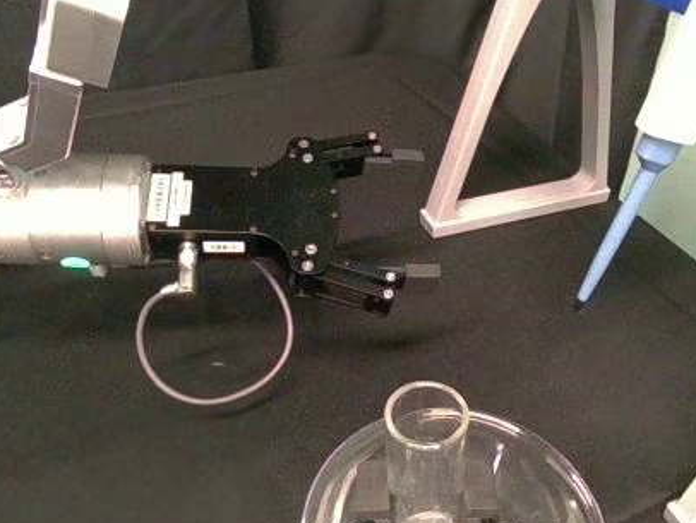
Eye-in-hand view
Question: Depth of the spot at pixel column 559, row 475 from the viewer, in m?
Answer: The spot at pixel column 559, row 475 sits about 0.196 meters away.

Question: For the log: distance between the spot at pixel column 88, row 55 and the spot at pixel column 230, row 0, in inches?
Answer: Around 19.8 inches, point to point.

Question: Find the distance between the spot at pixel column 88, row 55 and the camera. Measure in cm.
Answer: 23.9 centimeters.

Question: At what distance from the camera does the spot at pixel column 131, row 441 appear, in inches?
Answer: I'd say 14.6 inches.

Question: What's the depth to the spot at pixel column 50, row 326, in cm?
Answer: Estimated at 44.1 centimeters.

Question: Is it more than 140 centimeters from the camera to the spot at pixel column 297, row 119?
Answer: No.

